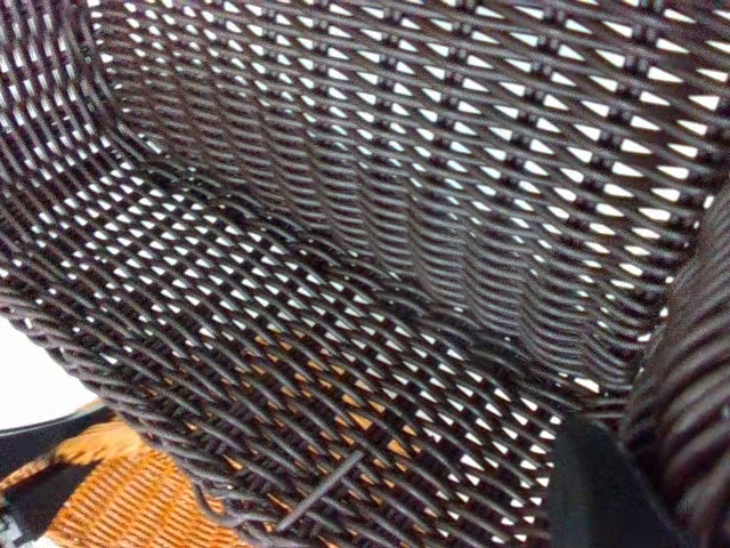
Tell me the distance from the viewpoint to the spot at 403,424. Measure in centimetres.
Approximately 23.2cm.

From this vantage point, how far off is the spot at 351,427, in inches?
9.1in, roughly.

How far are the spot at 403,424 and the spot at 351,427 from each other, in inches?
It's about 0.7in.

